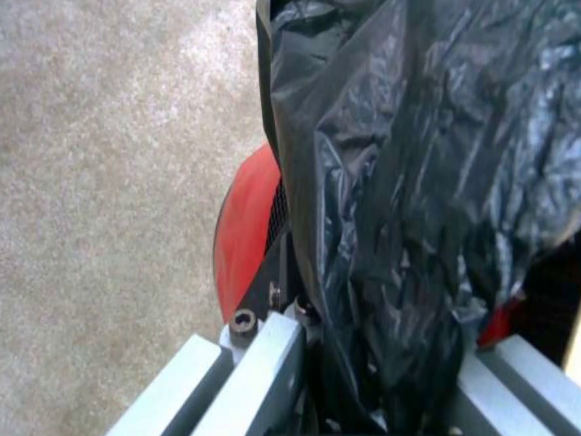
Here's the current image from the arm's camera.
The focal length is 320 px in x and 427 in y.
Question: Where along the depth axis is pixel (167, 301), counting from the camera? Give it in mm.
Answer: Its depth is about 410 mm.

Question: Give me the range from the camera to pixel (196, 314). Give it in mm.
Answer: Roughly 432 mm.

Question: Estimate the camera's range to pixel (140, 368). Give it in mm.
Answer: It's about 365 mm away.

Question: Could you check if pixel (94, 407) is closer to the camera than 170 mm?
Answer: No.

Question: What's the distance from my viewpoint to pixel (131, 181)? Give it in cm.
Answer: I'd say 42.9 cm.

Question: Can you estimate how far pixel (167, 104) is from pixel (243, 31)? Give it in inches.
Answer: Somewhere around 11.1 in.

